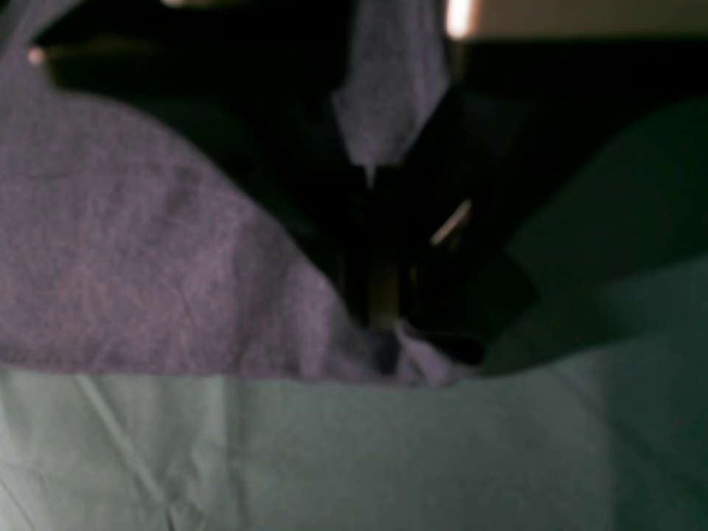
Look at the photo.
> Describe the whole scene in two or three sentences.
A dark gripper reaches down from the top of the picture towards a purplish-grey cloth. The cloth lies on a creased, greenish surface that looks like a sheet. The picture is dim and a bit blurry, with deep shadows around the gripper and on the right.
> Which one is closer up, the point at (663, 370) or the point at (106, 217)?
Pretty sure it's the point at (663, 370).
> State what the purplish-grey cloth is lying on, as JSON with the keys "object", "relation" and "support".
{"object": "purplish-grey cloth", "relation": "on", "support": "greenish sheet-like surface"}
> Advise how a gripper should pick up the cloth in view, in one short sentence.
Pinch a raised fold or an edge gently and lift slowly so the cloth doesn't slip or drag the surface beneath it.
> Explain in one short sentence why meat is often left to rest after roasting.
Resting lets the juices settle back through the meat, so less runs out when it's carved.
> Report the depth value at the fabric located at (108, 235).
I'd say 22.0 centimeters.
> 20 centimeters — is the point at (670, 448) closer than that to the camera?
yes
